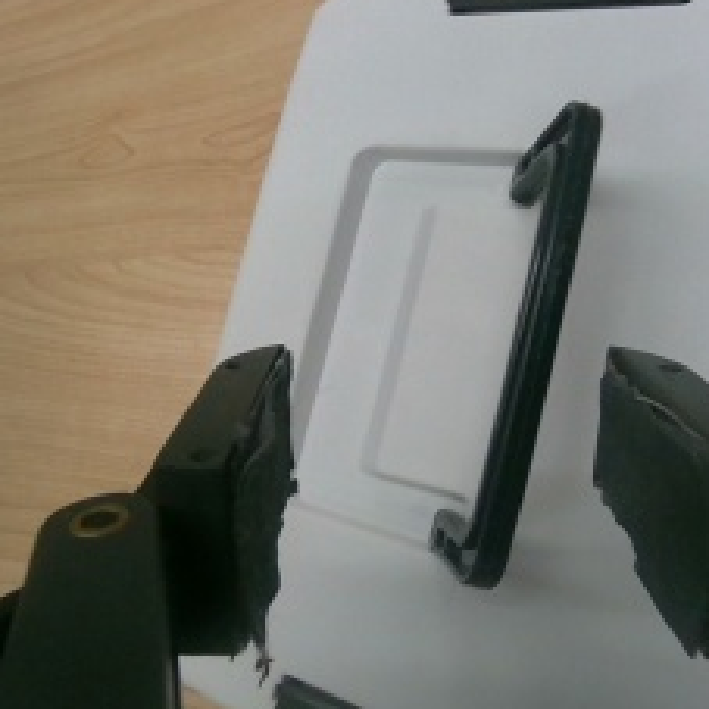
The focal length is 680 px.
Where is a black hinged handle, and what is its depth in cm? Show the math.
Position in the image: (529, 351)
Endpoints: (462, 578), (572, 103)
Apparent size = sqrt((572 - 462)^2 + (578 - 103)^2) = 488 px
Actual size: about 10.5 cm
Distance from the camera = focal length * actual size / apparent size = 680 * 10.5 / 488 = 14.6 cm
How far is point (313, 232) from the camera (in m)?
0.213
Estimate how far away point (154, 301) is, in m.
0.270
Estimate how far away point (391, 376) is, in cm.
19.8
